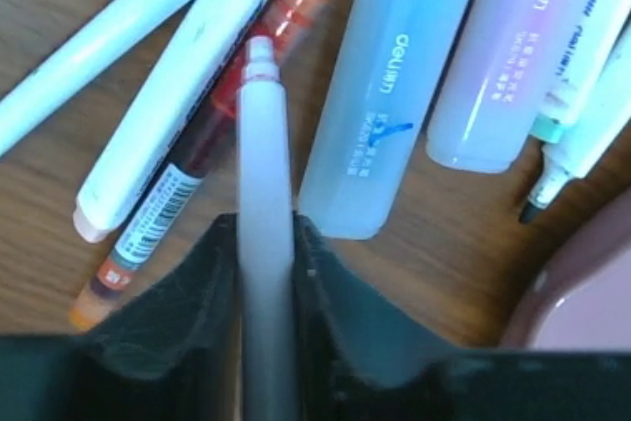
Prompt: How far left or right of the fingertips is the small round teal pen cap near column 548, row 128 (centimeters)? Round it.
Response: Right 7 cm.

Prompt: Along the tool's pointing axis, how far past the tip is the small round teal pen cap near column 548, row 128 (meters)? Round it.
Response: 0.02 m.

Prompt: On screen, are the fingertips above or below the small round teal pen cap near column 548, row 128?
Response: Below.

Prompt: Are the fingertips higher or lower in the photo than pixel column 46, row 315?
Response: Higher.

